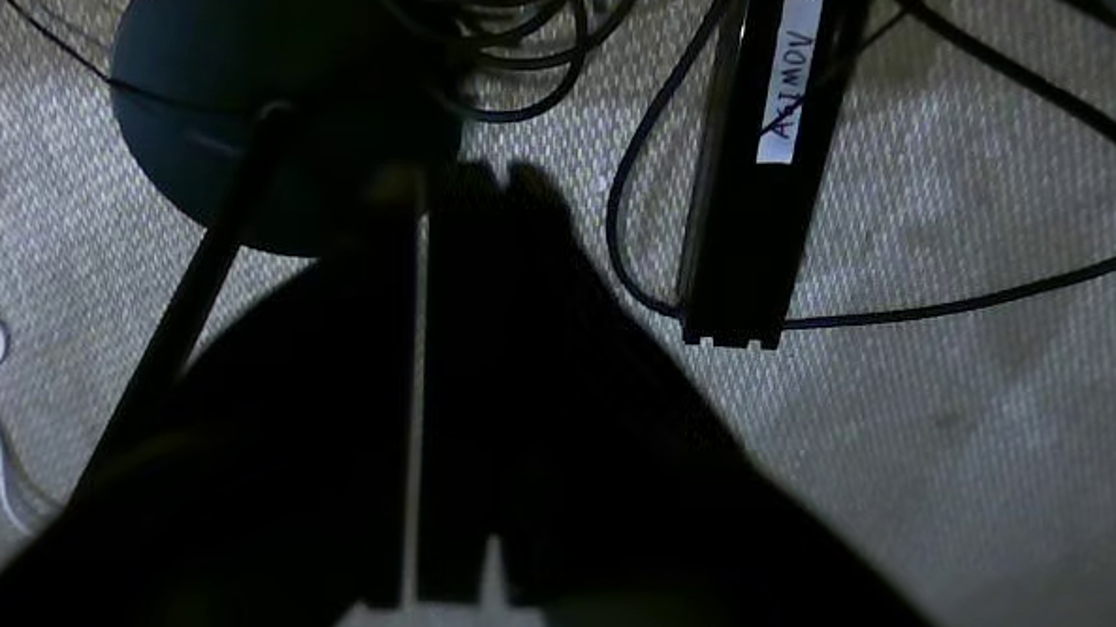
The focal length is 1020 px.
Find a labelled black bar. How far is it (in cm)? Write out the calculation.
Pixel: (785, 78)
Edges: (723, 53), (843, 85)
Span in the image = sqrt((843 - 723)^2 + (85 - 53)^2) = 124 px
Physical span: about 7.6 cm
Distance from the camera = focal length * physical span / span in the image = 1020 * 7.6 / 124 = 62.5 cm
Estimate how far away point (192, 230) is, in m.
0.756
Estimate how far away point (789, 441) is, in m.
0.800
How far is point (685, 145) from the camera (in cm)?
67.6
